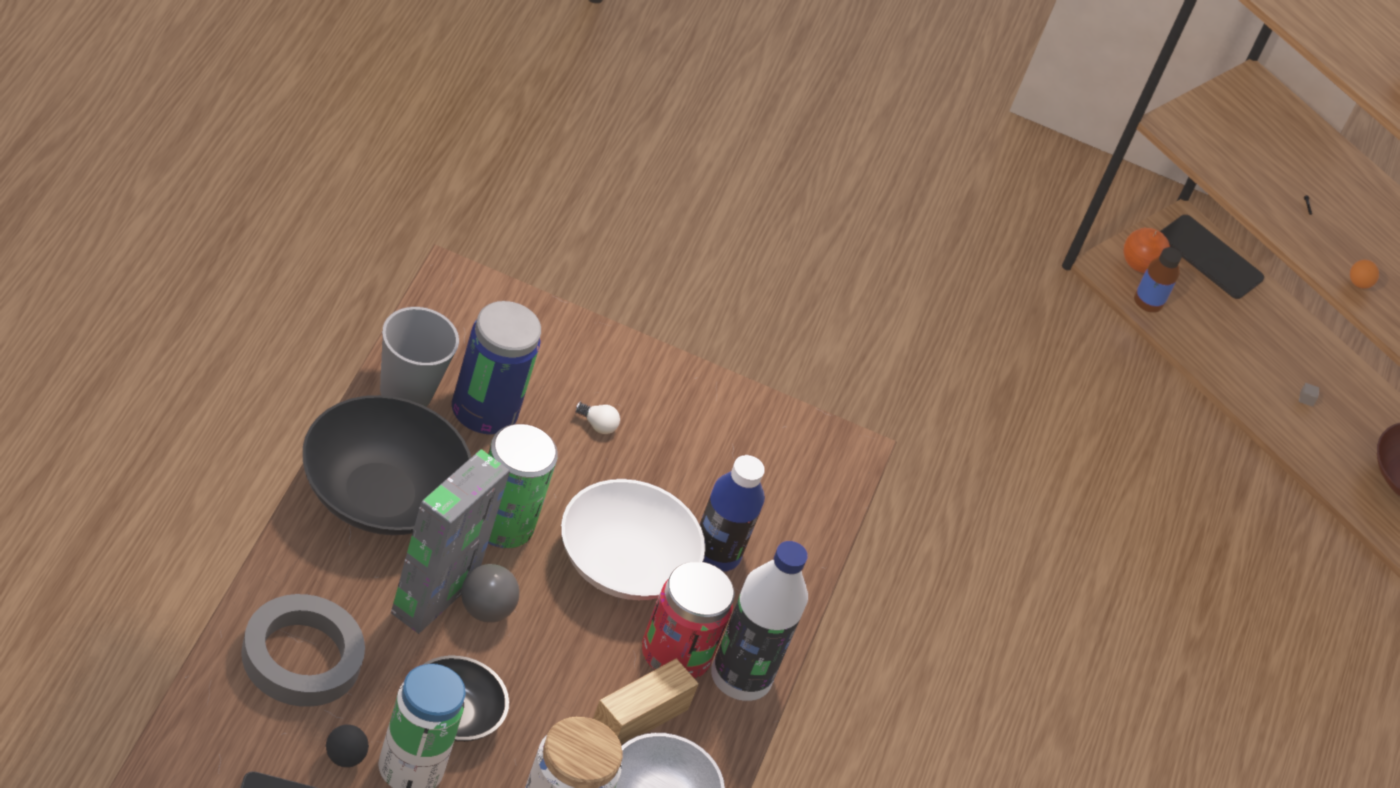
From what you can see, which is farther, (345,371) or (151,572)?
(345,371)

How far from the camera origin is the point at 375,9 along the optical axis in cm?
497.7

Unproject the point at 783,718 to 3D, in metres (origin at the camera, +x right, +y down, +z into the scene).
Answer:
(0.107, 0.416, 4.295)

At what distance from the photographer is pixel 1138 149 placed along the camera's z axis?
5124 mm

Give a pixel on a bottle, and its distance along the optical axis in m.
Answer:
(762,625), 3.188 m

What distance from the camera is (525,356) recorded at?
3340mm

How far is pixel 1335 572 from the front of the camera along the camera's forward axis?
184.65 inches

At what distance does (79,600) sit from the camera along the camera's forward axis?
13.637 ft

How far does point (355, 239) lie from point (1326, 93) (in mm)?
1448

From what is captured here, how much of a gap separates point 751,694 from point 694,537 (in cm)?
17.9

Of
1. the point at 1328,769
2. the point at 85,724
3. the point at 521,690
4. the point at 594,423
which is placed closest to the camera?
the point at 521,690

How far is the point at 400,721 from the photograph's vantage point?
119.75 inches

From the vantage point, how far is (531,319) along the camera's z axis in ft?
10.99

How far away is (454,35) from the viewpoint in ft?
16.34

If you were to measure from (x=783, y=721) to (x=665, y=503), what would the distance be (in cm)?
98.1

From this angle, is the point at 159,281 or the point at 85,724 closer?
the point at 85,724

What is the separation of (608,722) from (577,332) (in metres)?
0.52

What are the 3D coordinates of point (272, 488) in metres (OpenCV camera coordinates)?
(-0.554, 0.123, 4.343)
